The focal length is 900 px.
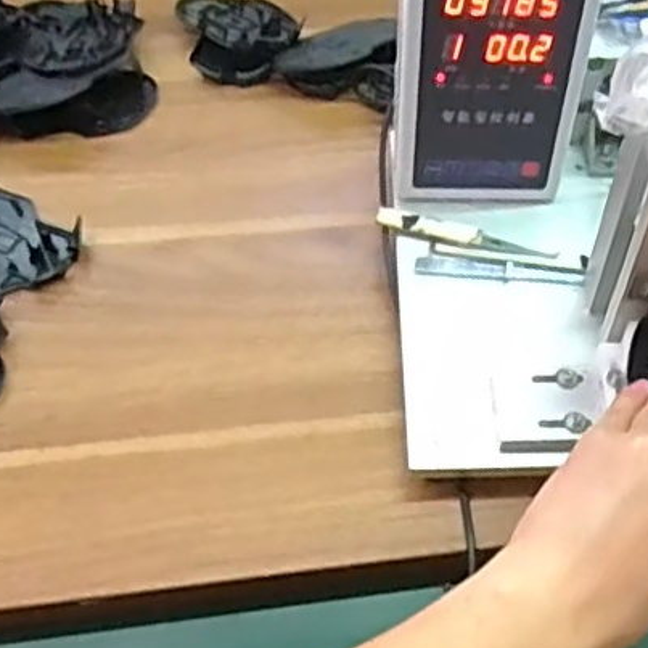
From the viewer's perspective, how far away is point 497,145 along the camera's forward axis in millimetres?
565

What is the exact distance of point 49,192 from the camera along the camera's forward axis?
2.152ft

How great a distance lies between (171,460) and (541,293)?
0.786 ft

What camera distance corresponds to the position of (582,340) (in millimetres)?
514

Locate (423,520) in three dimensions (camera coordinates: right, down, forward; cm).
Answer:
(5.4, 10.6, 48.1)

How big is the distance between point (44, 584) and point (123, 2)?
489 mm

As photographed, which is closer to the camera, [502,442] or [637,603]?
[637,603]

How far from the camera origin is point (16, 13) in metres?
0.760

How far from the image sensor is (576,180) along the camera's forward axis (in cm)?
61.6

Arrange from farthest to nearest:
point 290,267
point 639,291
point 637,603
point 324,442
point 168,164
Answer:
point 168,164
point 290,267
point 324,442
point 639,291
point 637,603

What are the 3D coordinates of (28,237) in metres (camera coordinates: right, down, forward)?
(-0.191, -0.056, 0.615)

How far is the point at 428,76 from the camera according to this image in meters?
0.532

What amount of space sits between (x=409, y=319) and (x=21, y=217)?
0.910 feet

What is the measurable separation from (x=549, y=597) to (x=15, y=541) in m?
0.285

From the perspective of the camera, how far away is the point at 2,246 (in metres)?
0.613

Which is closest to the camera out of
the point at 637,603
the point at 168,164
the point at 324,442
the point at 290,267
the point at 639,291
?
the point at 637,603

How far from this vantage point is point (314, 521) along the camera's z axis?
0.486 m

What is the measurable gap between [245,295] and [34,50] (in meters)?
0.290

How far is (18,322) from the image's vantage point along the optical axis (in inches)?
22.62

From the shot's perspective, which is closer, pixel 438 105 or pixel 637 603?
pixel 637 603

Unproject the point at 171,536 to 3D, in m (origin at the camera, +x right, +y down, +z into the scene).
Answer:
(-0.080, 0.113, 0.483)

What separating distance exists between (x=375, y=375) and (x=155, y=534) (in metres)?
0.156

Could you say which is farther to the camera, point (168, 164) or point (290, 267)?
point (168, 164)
